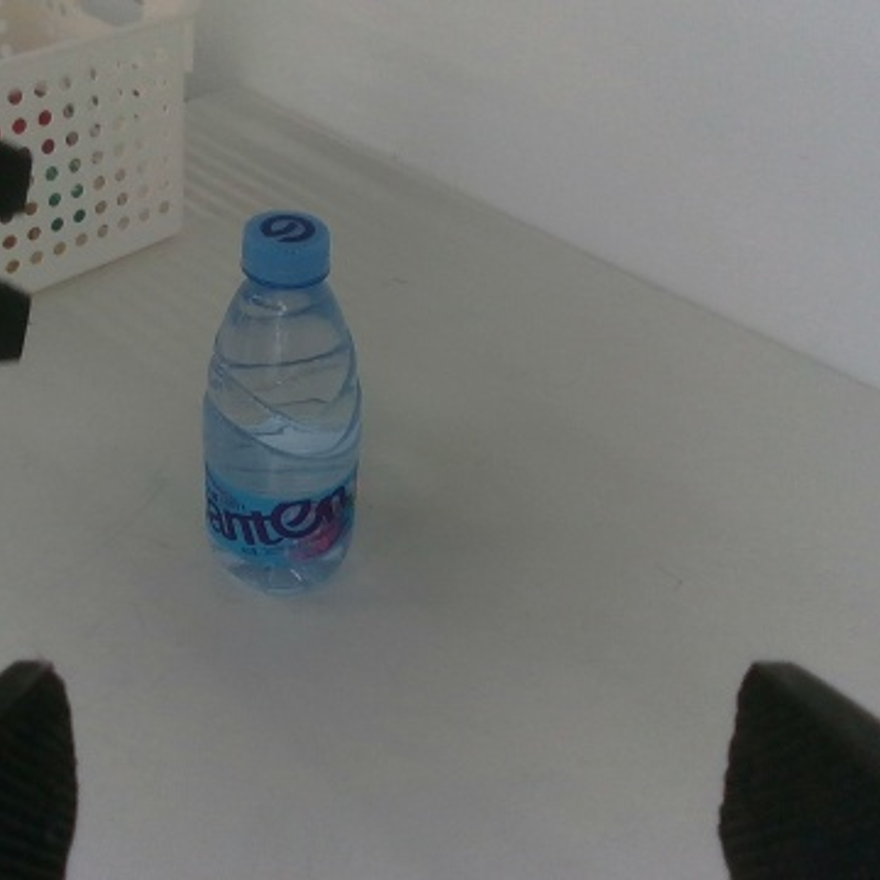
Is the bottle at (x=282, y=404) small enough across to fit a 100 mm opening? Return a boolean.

true

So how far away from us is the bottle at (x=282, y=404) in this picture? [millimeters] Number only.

412

